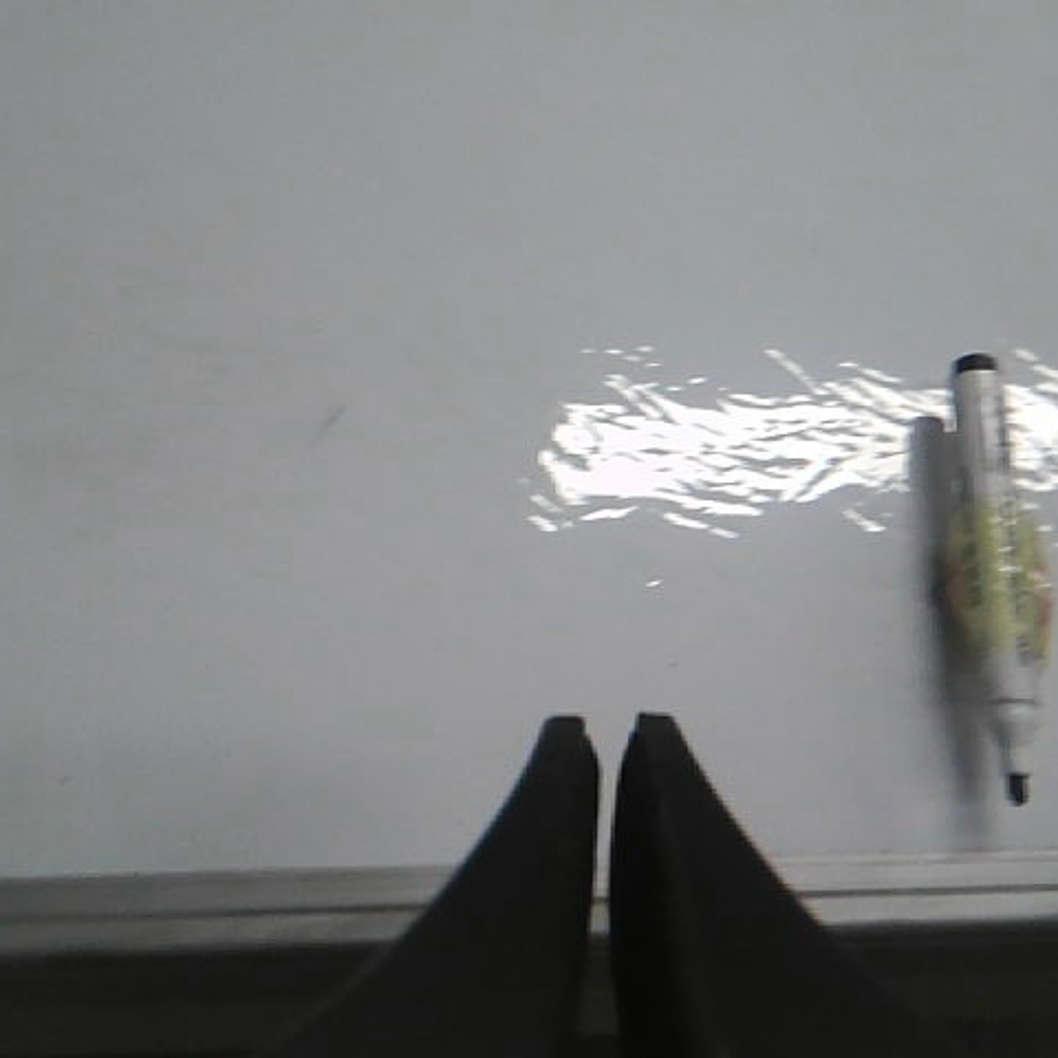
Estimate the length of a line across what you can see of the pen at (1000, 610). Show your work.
Actual size ≈ 12.3 cm
Endpoints: (990, 357), (1009, 795)
Size in the image = √((1009 − 990)² + (795 − 357)²) = 438 px
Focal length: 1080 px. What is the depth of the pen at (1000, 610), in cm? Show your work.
Depth = focal length × actual size ÷ size in the image = 1080 × 12.3 ÷ 438 = 30.3 cm
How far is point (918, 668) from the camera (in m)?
0.306
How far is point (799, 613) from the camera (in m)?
0.310
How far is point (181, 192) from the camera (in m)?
0.344
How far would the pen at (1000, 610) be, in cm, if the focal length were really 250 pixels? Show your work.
Depth = focal length × actual size ÷ size in the image = 250 × 12.3 ÷ 438 = 7.0 cm
